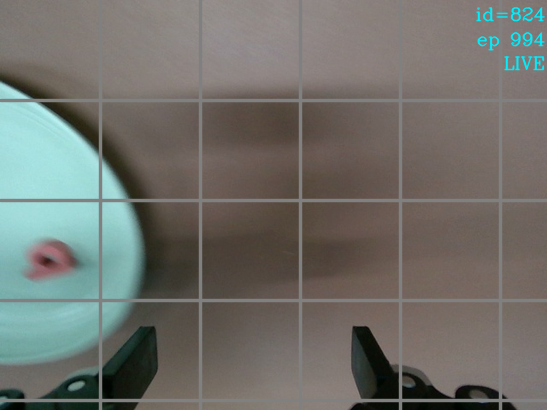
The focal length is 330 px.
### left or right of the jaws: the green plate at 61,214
left

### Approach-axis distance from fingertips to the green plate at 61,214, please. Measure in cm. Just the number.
5.3

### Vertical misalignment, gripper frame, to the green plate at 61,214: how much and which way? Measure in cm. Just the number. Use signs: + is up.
5.4

